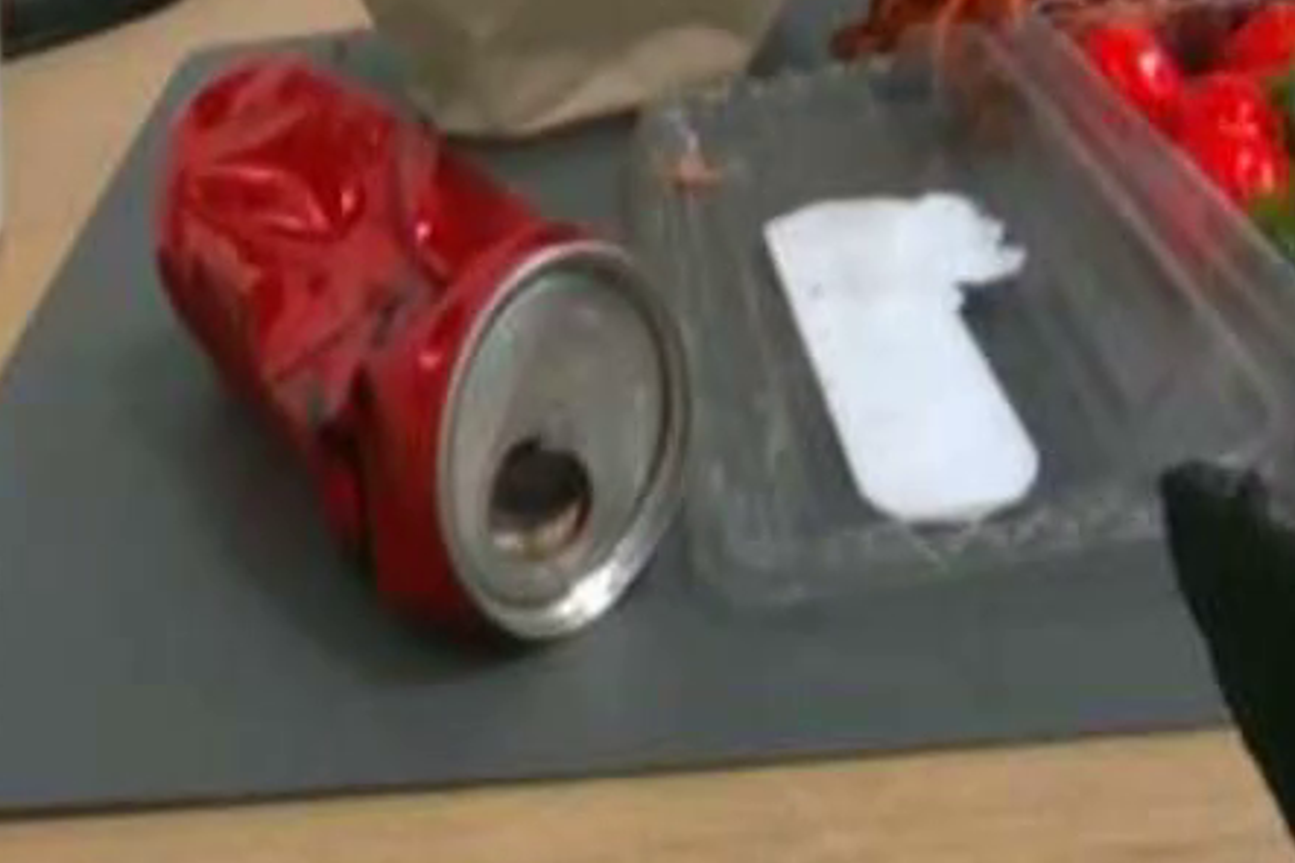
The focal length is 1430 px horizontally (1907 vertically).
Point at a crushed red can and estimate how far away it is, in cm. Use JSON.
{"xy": [463, 358], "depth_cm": 23.3}
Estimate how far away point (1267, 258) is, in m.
0.266
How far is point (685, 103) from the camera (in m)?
0.410
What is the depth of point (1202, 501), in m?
0.110
